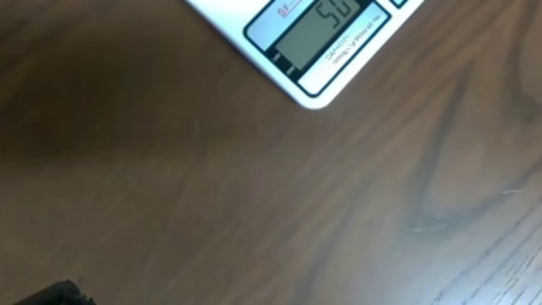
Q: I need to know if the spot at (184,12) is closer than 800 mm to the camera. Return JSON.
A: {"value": true}
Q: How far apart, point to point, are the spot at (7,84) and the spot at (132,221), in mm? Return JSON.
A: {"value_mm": 105}
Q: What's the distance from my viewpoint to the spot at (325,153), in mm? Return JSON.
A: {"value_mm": 325}
